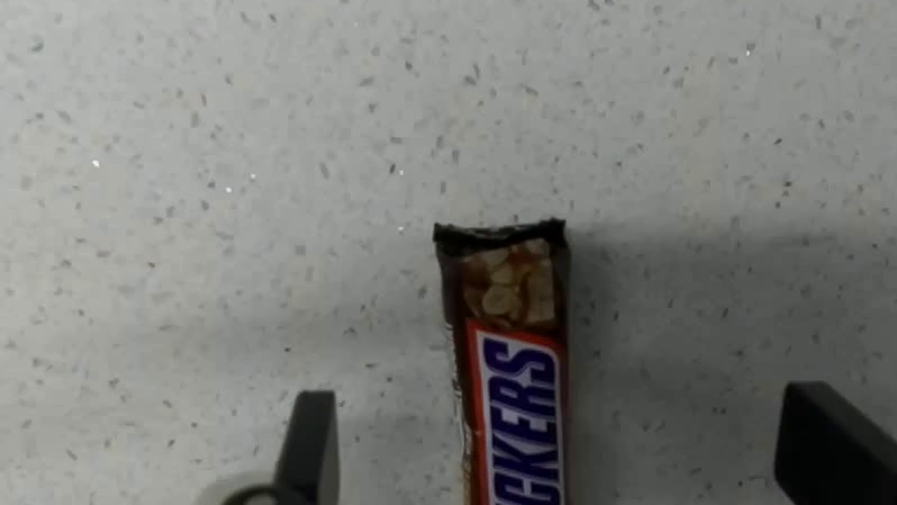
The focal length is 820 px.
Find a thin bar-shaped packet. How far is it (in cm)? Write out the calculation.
Pixel: (503, 263)
Edge pixels: (460, 416), (568, 405)
Span in the image = √((568 − 460)² + (416 − 405)²) = 109 px
True span ≈ 2.8 cm
Distance from the camera = focal length × true span ÷ span in the image = 820 × 2.8 ÷ 109 = 21.1 cm
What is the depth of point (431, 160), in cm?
21.4
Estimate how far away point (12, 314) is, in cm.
22.5
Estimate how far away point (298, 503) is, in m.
0.112
